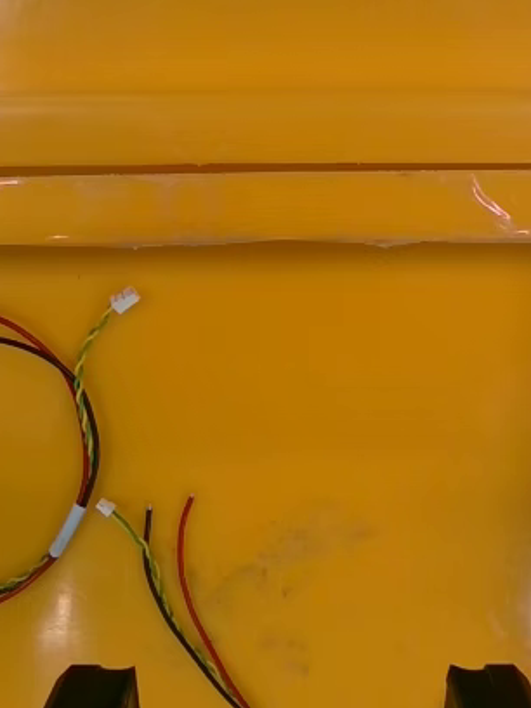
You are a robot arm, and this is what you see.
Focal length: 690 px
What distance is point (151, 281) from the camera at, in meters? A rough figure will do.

0.22 meters

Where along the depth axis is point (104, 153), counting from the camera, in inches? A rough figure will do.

6 inches

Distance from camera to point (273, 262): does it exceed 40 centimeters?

No

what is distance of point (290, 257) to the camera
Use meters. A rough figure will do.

0.22 meters

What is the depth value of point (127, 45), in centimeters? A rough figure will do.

20 centimeters

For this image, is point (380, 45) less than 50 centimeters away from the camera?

Yes

